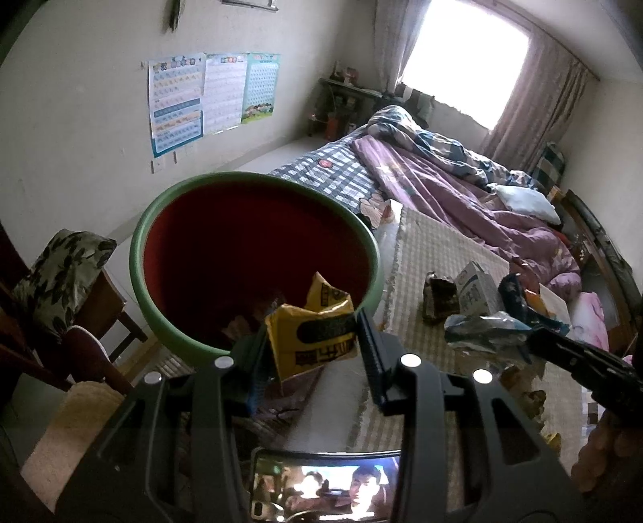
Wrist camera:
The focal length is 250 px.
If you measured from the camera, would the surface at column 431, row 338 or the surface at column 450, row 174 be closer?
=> the surface at column 431, row 338
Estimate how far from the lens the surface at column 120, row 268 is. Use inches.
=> around 41.2 in
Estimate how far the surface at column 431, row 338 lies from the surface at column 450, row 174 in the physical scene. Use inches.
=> around 60.2 in
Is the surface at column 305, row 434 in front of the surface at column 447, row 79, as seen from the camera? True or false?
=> true
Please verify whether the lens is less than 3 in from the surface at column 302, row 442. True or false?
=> false
